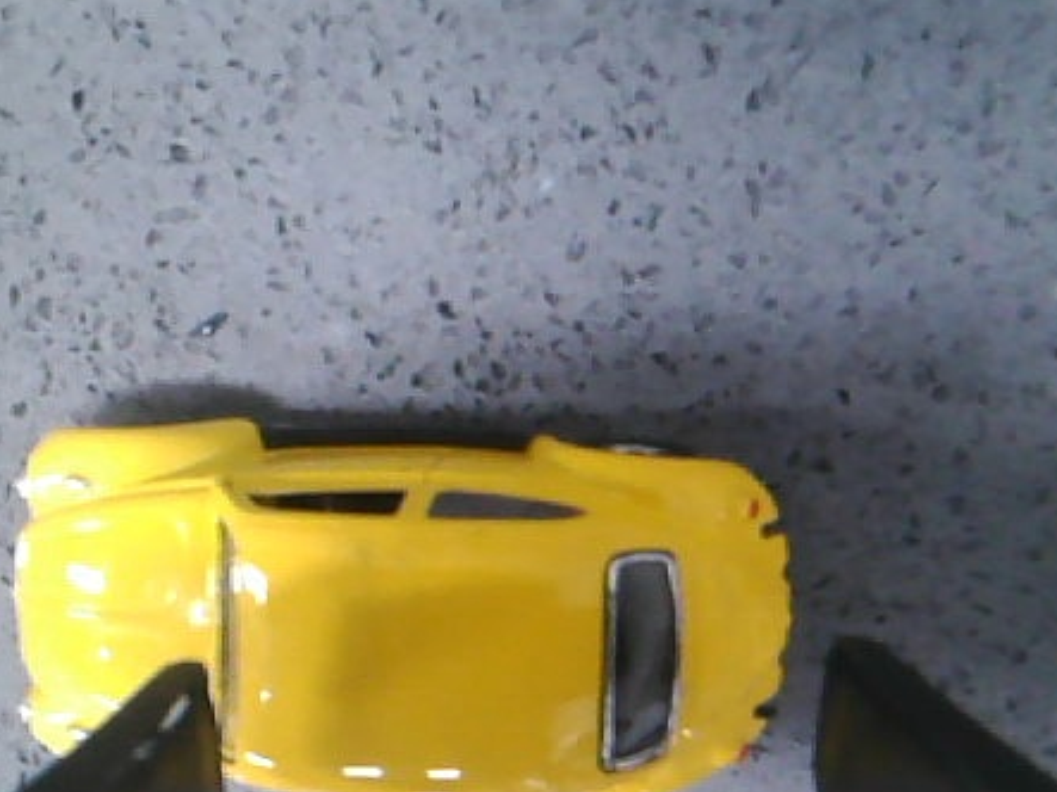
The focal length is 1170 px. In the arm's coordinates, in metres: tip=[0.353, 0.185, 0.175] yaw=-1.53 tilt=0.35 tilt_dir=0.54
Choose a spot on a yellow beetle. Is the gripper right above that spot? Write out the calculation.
Yellow beetle: at (549, 619)
Spot straight below the gripper: (571, 682)
Error right in the picture ≈ -0.003 m
Error up in the picture ≈ 0.008 m
Picture right, in the arm's axes = (cos(yaw), sin(yaw)) = (cos(-1.53), sin(-1.53)) = (0.041, -0.999)
Picture up, in the arm's axes = (-sin(yaw), cos(yaw)) = (0.999, 0.041)
Move = error right × picture right + error up × picture up = -0.003 × (0.041, -0.999) + 0.008 × (0.999, 0.041) = (0.008, 0.003) m
Target = tip + move = (0.353, 0.185) + (0.008, 0.003) = (0.361, 0.188) m
Distance to move = √(0.008² + 0.003²) = 0.009 m
Lined up (within 0.02 m)? 0.009 < 0.02, so yes
